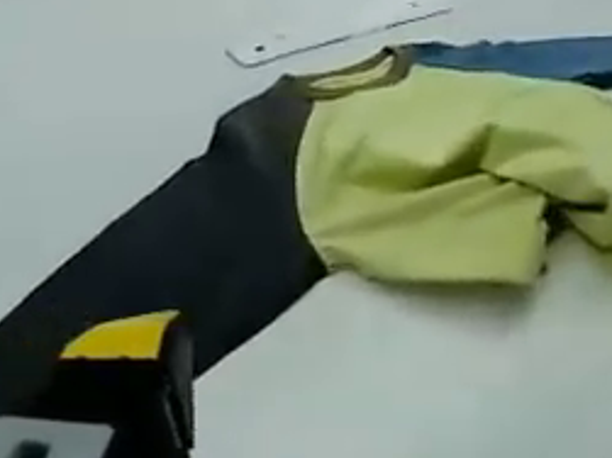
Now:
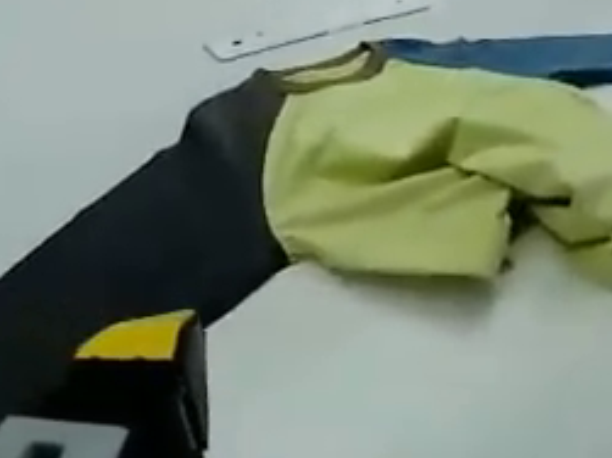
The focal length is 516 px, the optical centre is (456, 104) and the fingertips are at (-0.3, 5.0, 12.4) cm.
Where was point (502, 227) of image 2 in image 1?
[539, 233]
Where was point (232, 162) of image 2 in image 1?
[263, 170]
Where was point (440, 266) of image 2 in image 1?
[476, 272]
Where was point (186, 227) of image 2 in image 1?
[220, 237]
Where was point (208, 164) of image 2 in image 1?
[238, 172]
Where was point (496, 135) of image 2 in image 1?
[528, 140]
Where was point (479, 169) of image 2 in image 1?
[514, 175]
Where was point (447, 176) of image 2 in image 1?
[481, 183]
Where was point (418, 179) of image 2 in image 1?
[451, 185]
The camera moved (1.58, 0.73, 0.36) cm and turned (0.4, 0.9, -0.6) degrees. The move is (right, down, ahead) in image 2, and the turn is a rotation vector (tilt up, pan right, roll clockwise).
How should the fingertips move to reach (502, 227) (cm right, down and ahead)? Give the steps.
In image 1: (539, 233)
Lens distortion: too large to triangulate
Estimated depth ≈ 28.6 cm
Right of the camera ≈ 2.6 cm
Down from the camera ≈ 7.0 cm
From the fingertips = (right, down, depth) - fingertips = (2.6, 7.0, 28.6) - (-0.3, 5.0, 12.4) = (2.9, 2.0, 16.2) cm
Between the fingers? no
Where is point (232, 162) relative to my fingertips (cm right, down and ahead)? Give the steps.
In image 1: (263, 170)
Lens distortion: too large to triangulate
Estimated depth ≈ 33.5 cm
Right of the camera ≈ -15.6 cm
Down from the camera ≈ 4.0 cm
From the fingertips = (right, down, depth) - fingertips = (-15.6, 4.0, 33.5) - (-0.3, 5.0, 12.4) = (-15.3, -1.0, 21.1) cm
Between the fingers? no
